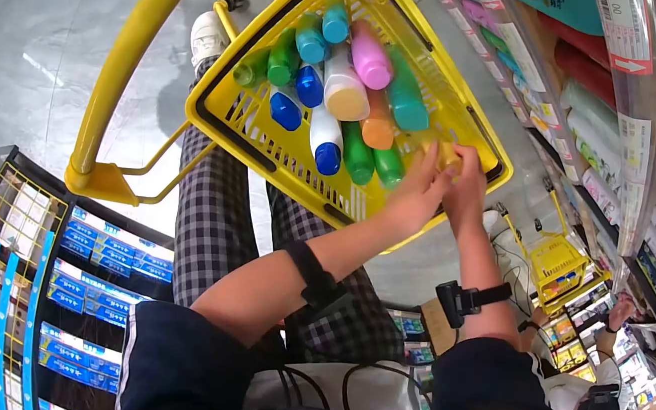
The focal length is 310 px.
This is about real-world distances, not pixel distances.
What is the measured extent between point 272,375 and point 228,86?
379 mm

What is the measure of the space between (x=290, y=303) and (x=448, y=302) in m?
0.241

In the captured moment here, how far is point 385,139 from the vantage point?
380 mm

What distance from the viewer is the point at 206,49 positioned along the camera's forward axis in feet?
2.135

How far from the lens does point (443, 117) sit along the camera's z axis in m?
0.566

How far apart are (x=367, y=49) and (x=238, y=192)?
0.297m

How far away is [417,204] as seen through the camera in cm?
31.9

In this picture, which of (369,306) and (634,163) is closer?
(634,163)

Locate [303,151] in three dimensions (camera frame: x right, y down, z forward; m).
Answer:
(-0.040, -0.084, 0.485)

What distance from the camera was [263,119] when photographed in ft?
1.466

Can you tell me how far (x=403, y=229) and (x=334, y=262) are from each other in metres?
0.081

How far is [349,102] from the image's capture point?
34.6 centimetres

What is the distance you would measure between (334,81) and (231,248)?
0.262 meters

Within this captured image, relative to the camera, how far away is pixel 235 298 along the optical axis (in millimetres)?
261

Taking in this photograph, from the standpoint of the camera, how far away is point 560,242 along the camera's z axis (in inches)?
49.70

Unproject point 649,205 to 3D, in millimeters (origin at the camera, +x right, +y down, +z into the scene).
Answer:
(464, 11, 266)

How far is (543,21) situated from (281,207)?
0.547m

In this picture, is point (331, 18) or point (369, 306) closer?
point (331, 18)

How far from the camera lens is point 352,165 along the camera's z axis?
441 mm

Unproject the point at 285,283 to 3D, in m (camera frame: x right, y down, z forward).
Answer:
(-0.041, 0.071, 0.277)
